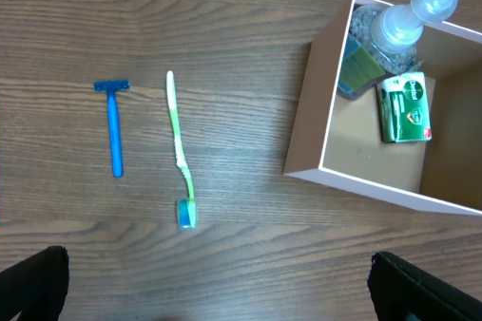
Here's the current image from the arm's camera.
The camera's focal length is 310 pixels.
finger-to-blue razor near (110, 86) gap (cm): 31.9
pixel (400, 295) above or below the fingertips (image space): below
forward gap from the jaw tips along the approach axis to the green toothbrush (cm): 22.0
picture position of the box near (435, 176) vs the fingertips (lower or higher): higher
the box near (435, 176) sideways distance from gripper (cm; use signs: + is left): -26.7
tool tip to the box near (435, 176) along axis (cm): 25.8
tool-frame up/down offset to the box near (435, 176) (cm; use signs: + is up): -12.1
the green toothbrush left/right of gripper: left
